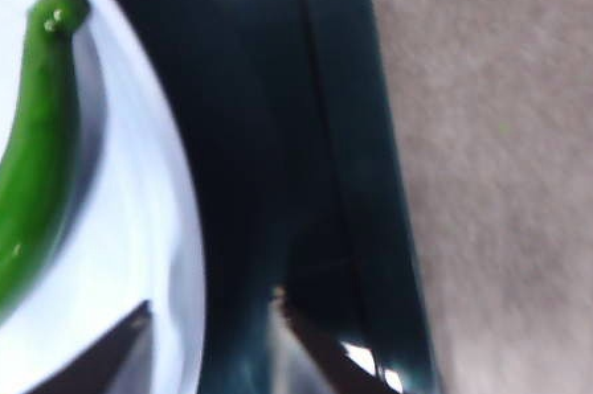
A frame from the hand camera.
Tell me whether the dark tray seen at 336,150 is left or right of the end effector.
right
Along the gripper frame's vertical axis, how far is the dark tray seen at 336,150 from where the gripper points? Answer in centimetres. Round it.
up: 4 centimetres
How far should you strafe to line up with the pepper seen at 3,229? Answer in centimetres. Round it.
left: 5 centimetres
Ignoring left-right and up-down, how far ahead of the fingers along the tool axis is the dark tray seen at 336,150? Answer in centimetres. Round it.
1 centimetre
